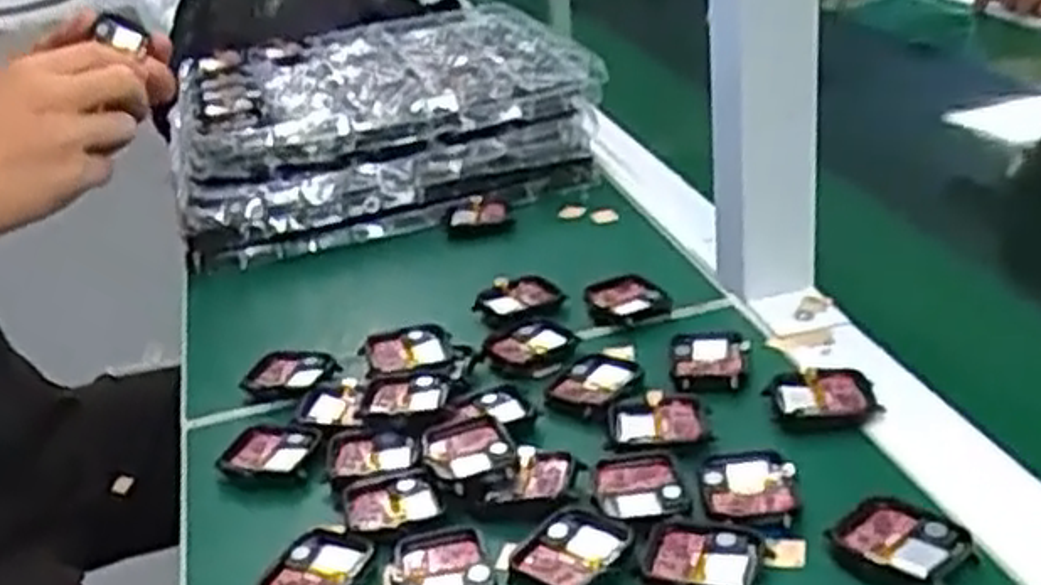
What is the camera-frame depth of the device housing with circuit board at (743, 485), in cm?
46.7
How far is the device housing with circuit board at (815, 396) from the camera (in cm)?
51.8
